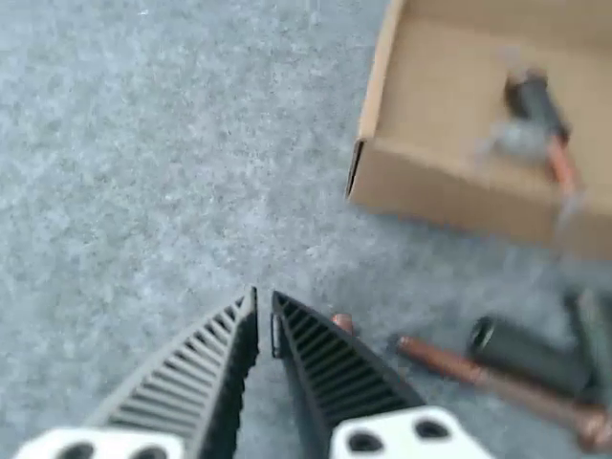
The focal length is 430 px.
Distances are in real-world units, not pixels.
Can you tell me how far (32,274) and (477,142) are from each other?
0.702 ft

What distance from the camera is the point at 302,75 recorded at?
234 millimetres

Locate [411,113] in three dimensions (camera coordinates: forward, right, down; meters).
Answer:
(0.223, 0.054, -0.062)

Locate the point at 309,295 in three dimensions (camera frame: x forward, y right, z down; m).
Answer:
(0.180, 0.001, 0.026)

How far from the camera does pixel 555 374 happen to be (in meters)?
0.155

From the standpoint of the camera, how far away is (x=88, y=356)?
0.170 m

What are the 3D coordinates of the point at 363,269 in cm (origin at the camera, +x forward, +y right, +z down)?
(18.6, 2.5, 1.6)

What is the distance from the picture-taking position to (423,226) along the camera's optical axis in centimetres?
19.6

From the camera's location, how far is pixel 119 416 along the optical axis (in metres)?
0.076

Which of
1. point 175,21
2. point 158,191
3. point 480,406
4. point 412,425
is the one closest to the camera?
point 412,425

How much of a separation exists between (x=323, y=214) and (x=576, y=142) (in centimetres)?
13.6

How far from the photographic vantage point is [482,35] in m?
0.251

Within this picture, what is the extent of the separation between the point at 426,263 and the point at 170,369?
0.127 metres

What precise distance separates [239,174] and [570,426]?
16.7cm

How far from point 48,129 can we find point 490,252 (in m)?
0.218

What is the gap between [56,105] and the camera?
0.220m

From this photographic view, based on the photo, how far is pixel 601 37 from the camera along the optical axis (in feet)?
0.782

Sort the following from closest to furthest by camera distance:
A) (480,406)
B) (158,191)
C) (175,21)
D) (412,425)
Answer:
(412,425)
(480,406)
(158,191)
(175,21)

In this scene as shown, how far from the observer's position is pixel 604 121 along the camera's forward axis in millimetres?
224

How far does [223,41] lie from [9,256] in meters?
0.155

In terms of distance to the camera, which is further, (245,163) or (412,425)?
(245,163)

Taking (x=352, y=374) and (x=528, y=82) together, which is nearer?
(x=352, y=374)

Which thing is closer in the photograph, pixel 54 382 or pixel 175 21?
pixel 54 382
